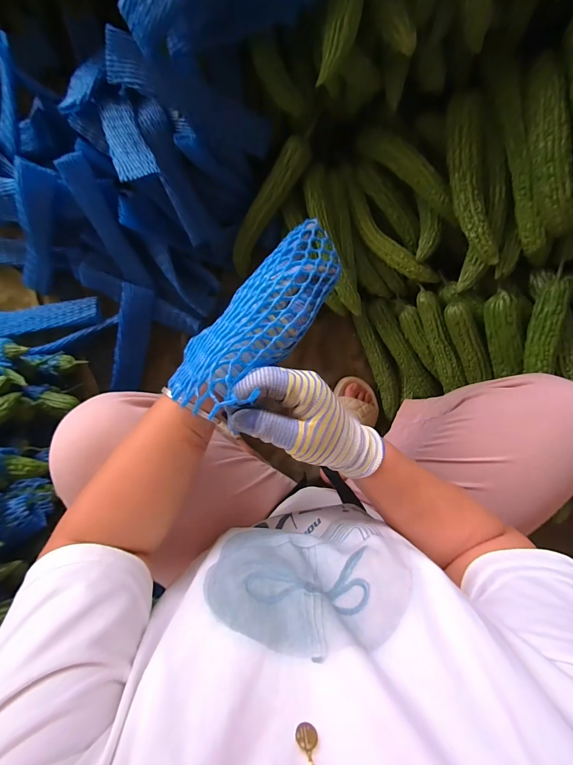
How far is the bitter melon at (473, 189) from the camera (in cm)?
46.9
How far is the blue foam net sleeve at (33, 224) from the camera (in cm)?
56.6
